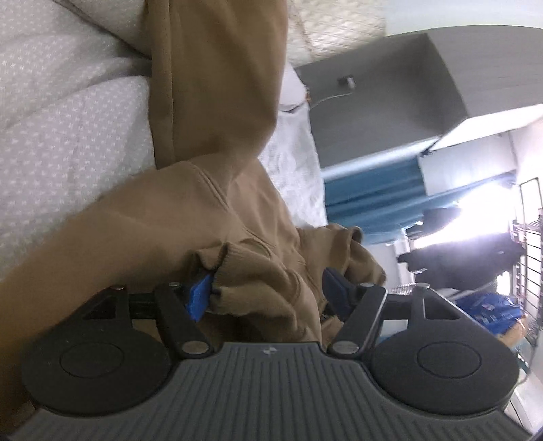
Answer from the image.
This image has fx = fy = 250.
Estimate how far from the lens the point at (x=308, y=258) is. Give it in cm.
51
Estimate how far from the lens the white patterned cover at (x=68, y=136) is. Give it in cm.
11
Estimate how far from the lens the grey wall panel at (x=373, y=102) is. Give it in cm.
133
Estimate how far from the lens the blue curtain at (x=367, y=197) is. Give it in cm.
221
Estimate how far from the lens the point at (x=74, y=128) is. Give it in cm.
11
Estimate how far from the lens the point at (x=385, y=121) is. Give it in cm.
133
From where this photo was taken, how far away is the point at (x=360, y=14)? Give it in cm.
70
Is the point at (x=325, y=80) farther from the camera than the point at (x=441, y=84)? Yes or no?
yes
